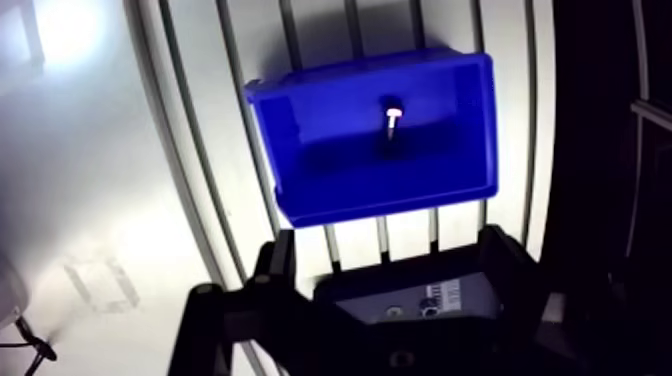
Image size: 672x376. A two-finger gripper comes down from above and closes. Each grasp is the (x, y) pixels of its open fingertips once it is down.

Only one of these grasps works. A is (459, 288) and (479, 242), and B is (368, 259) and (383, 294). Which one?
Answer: B

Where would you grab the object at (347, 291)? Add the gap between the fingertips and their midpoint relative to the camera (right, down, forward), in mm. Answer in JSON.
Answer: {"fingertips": [[423, 288], [438, 240]], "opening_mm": 62, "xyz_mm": [109, 73, 368]}

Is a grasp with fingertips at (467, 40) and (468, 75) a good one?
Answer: No

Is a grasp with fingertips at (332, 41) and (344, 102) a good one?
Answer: Yes

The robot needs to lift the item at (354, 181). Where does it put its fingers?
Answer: [[378, 34], [395, 91]]

